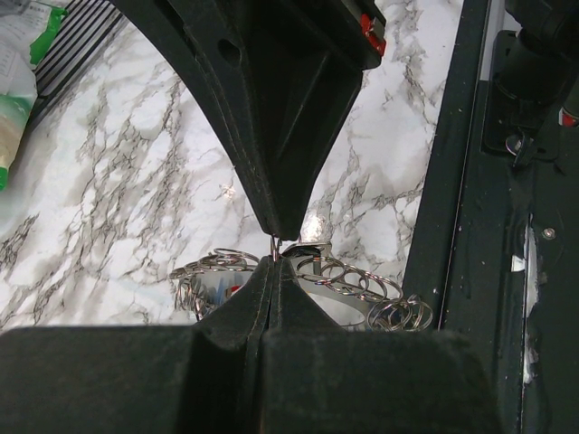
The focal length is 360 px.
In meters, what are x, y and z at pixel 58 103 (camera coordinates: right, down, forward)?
(-0.304, -0.154, 0.457)

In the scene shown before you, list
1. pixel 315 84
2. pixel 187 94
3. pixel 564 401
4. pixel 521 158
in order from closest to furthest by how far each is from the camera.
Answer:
pixel 315 84
pixel 564 401
pixel 521 158
pixel 187 94

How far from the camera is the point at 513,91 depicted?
381mm

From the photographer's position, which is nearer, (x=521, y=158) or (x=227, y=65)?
(x=227, y=65)

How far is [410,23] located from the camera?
0.48 meters

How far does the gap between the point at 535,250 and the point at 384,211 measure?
13.4 centimetres

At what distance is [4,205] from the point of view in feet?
1.25

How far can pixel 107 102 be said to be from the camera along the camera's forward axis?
1.473ft

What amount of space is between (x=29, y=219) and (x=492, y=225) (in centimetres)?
46.7

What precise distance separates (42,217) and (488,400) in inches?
17.42

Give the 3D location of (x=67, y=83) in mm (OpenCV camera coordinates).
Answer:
(-303, -186, 473)

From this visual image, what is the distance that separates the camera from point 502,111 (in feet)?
1.25

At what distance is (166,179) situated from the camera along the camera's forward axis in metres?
0.38

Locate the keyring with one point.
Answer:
[362,282]

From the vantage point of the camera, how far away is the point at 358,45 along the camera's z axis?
0.14 meters

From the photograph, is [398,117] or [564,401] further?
[398,117]

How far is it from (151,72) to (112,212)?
0.712 ft

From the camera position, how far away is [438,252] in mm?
321
